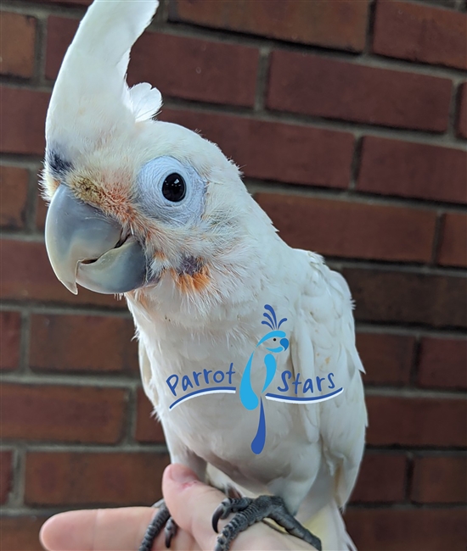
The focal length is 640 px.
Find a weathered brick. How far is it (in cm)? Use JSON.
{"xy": [175, 65], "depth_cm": 58.5}
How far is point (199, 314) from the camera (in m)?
0.412
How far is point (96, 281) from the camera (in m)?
0.384
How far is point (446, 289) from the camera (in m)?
0.665
